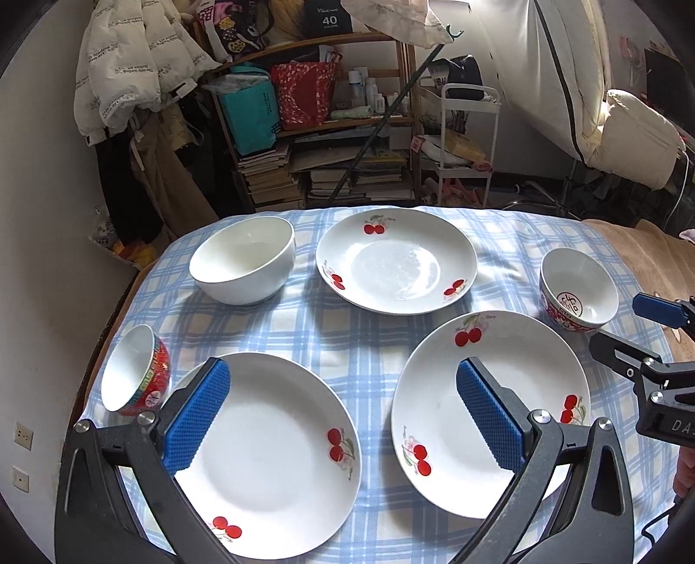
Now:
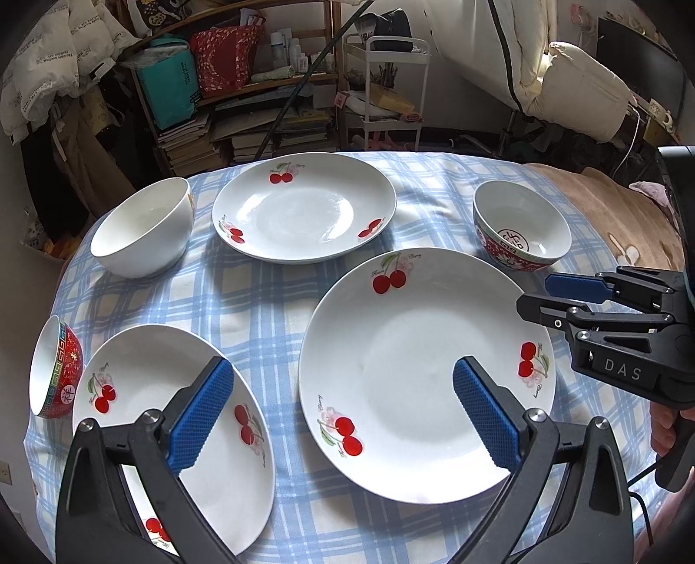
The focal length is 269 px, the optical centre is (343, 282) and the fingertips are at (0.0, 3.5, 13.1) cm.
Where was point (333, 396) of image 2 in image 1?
[414, 427]
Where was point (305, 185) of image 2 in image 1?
[396, 239]
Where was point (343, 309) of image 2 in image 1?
[430, 358]
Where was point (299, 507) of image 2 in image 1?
[368, 516]
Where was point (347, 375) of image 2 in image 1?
[427, 411]
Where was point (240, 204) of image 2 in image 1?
[339, 251]
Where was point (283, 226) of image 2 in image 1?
[378, 277]
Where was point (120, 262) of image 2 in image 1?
[221, 289]
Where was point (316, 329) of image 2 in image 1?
[408, 373]
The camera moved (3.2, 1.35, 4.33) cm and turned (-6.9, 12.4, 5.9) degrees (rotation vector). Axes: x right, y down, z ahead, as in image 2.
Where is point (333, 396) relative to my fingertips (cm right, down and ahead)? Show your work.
In image 1: (414, 427)
Lens distortion: too large to triangulate
Estimated depth ≈ 17.2 cm
Right of the camera ≈ -0.7 cm
Down from the camera ≈ 7.8 cm
From the fingertips = (right, down, depth) − fingertips = (-0.7, 7.8, 17.2) − (0.0, 3.5, 13.1) = (-0.7, 4.3, 4.1) cm
Between the fingers? no
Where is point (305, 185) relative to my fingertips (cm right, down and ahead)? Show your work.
In image 1: (396, 239)
Lens distortion: too large to triangulate
Estimated depth ≈ 31.0 cm
Right of the camera ≈ -4.7 cm
Down from the camera ≈ -11.8 cm
From the fingertips = (right, down, depth) − fingertips = (-4.7, -11.8, 31.0) − (0.0, 3.5, 13.1) = (-4.7, -15.3, 17.9) cm
Between the fingers? no
